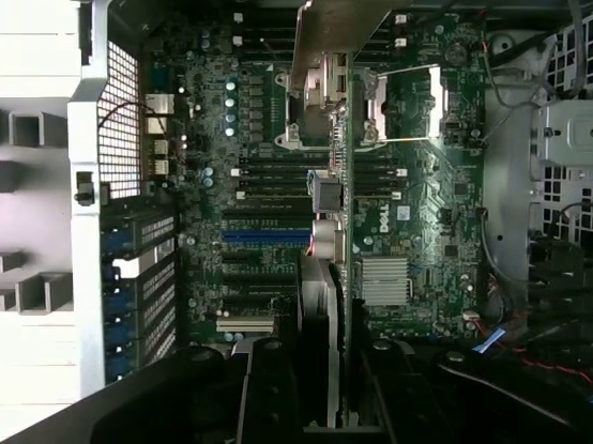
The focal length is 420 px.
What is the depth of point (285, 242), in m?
0.391
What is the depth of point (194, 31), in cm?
38.2
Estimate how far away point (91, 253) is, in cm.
24.1
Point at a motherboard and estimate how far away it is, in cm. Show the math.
Position in the image: (237, 147)
Edge pixels: (155, 180), (481, 180)
Span in pixels = 481 − 155 = 326 px
Physical span ≈ 29.8 cm
Depth = focal length × physical span / span in pixels = 420 × 29.8 / 326 = 38.4 cm
